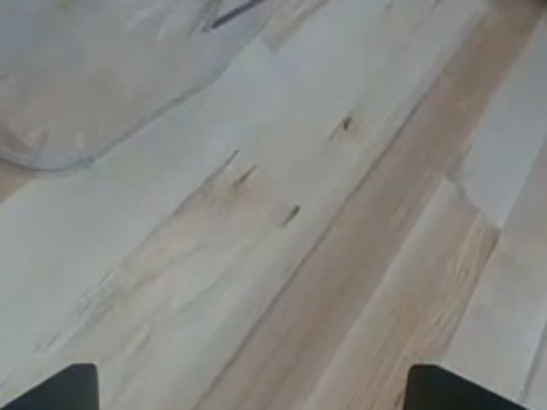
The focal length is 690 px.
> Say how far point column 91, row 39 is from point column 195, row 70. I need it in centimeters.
5.0cm
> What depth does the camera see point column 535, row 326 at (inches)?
14.2in
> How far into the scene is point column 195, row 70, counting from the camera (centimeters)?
32.3cm
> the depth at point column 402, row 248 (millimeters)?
337mm
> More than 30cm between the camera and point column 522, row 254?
yes
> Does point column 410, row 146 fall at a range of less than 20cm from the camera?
no
